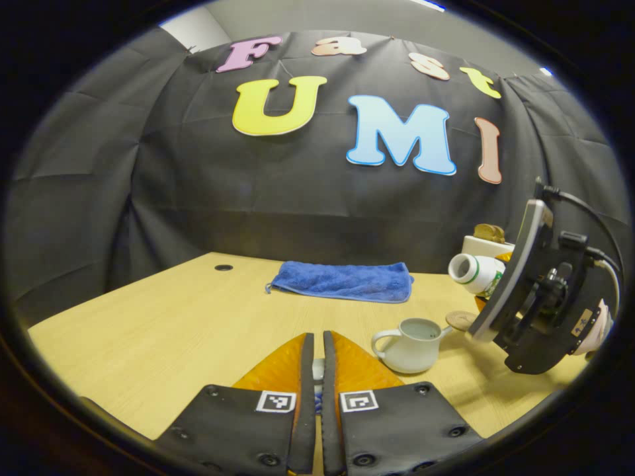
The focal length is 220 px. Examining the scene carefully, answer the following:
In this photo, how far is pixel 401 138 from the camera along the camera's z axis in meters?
0.628

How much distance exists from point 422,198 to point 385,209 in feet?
0.473

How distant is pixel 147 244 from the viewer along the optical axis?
0.663 m

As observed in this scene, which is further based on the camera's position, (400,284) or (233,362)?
(400,284)

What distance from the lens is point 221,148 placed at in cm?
65.6

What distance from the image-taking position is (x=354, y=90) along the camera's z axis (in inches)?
24.32

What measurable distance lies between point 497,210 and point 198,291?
1078 millimetres

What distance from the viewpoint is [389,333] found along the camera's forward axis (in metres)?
0.235

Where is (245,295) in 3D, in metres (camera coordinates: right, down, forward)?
(-0.166, 0.147, 0.453)

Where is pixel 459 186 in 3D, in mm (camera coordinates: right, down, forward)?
(518, -217, 636)

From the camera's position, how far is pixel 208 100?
602 millimetres

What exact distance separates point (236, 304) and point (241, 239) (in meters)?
0.393

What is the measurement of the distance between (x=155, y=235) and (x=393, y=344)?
87.7 centimetres

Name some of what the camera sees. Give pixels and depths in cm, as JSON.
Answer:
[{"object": "table", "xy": [168, 330], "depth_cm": 25.5}, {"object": "lidless teapot", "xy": [410, 343], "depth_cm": 21.4}, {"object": "coaster", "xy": [460, 320], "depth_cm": 35.0}, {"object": "blue towel", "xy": [341, 280], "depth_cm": 53.2}]

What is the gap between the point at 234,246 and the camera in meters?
0.757

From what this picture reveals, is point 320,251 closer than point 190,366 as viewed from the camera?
No

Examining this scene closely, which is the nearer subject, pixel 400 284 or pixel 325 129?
pixel 400 284

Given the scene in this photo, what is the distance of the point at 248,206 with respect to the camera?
0.708 meters
